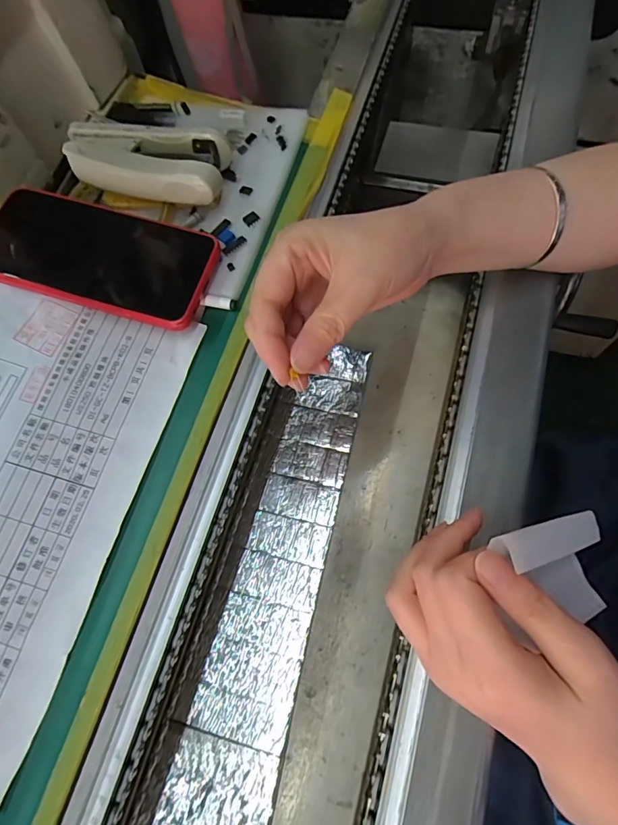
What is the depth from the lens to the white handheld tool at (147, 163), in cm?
33.5
